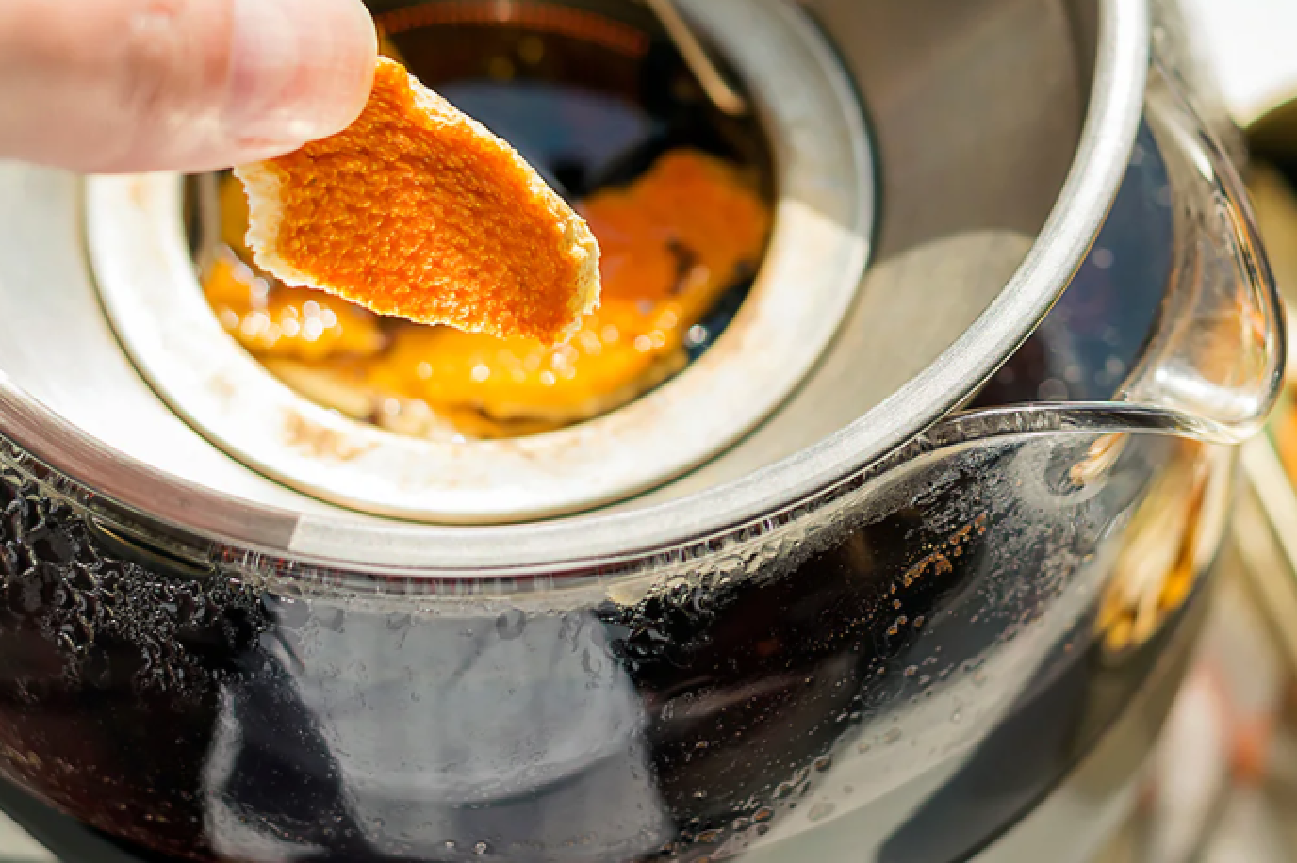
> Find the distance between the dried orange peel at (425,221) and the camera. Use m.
0.213 meters
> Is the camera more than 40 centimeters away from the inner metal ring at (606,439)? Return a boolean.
false
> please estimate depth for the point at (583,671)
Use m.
0.192 meters
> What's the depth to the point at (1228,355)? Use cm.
20.3 centimeters
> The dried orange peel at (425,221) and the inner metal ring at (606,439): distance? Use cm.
2.7 centimeters
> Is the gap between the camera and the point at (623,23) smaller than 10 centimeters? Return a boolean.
false
